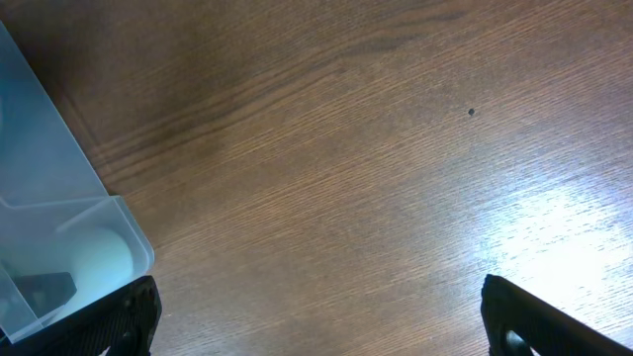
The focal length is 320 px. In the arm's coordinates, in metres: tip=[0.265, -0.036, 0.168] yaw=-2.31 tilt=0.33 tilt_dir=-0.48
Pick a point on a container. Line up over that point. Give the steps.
Container: at (75, 248)
Spot straight below the gripper: (333, 195)
Offset right in the picture ≈ -0.243 m
Offset up in the picture ≈ -0.057 m
Picture right, in the arm's axes = (cos(yaw), sin(yaw)) = (cos(-2.31), sin(-2.31)) = (-0.674, -0.739)
Picture up, in the arm's axes = (-sin(yaw), cos(yaw)) = (0.739, -0.674)
Move = offset right · picture right + offset up · picture up = -0.243 · (-0.674, -0.739) + (-0.057) · (0.739, -0.674) = (0.122, 0.218) m
Goal = tip + move = (0.265, -0.036) + (0.122, 0.218) = (0.387, 0.182) m
Distance to move = √(0.122² + 0.218²) = 0.250 m
Lined up before moving (within 0.02 m)? 0.250 ≥ 0.02, so no
